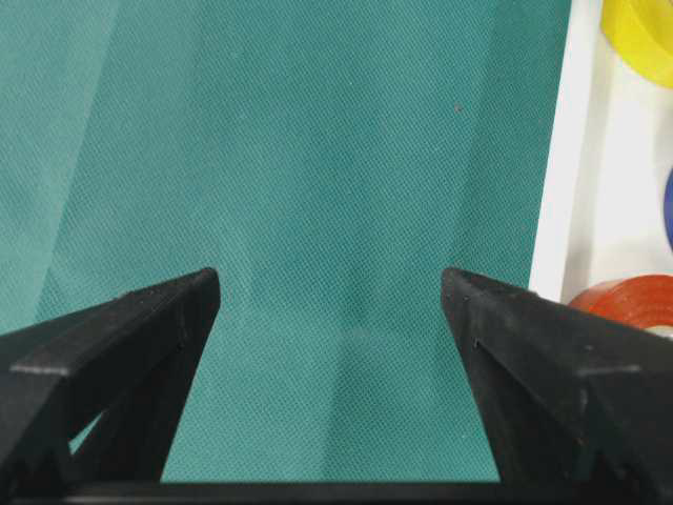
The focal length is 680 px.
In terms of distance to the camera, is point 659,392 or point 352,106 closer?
point 659,392

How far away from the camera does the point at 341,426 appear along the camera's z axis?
0.239 metres

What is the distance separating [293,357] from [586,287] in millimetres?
115

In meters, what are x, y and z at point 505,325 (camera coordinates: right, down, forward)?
(0.029, 0.010, 0.114)

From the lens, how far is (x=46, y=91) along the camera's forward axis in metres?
0.236

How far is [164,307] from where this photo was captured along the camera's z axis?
121mm

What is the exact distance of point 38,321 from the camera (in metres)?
0.225

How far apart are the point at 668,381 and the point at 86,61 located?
0.719ft

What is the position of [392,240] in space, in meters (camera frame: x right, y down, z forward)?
(0.022, -0.008, 0.253)

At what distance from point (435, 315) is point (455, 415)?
3.7 cm

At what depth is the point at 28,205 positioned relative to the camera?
9.03 inches

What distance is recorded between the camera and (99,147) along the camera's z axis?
237 mm

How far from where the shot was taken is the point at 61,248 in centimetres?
22.9

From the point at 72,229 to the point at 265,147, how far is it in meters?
0.073

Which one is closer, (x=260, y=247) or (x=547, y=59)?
(x=260, y=247)

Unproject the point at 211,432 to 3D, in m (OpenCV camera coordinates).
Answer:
(-0.041, 0.057, 0.230)

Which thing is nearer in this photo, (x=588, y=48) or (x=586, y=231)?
(x=588, y=48)

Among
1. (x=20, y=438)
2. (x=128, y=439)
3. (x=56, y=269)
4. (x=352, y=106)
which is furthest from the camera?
(x=352, y=106)

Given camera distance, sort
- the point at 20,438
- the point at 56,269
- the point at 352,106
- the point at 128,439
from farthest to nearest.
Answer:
the point at 352,106 > the point at 56,269 > the point at 128,439 > the point at 20,438

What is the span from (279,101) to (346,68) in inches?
1.16

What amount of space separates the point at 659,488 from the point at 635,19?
234 millimetres

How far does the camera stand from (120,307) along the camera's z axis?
0.119m

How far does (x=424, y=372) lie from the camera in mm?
248
